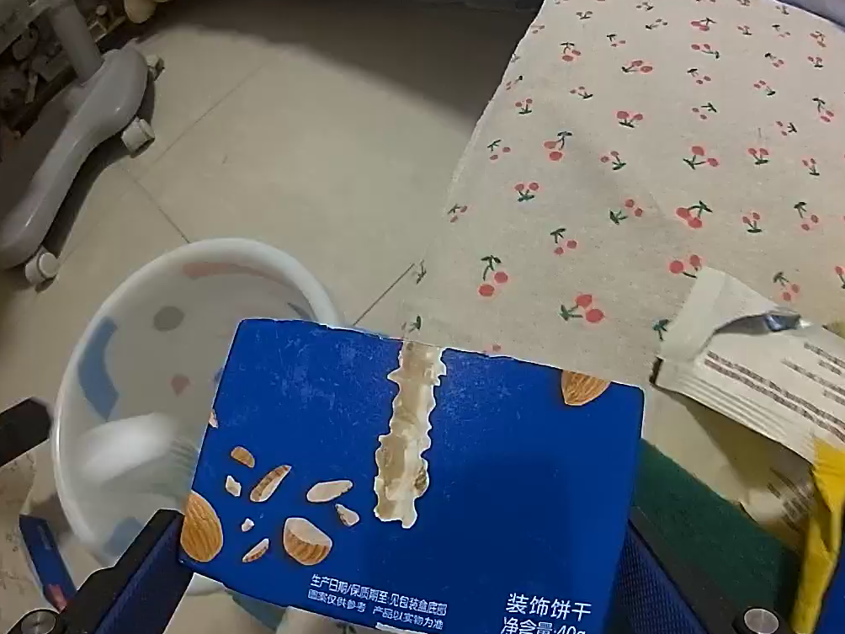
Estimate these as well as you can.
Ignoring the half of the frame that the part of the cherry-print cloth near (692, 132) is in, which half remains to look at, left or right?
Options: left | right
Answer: left
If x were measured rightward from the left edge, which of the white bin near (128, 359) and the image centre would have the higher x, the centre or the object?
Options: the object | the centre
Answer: the centre
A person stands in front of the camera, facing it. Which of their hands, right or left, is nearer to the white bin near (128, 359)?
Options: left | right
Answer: right
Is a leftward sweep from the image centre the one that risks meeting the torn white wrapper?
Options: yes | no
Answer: no
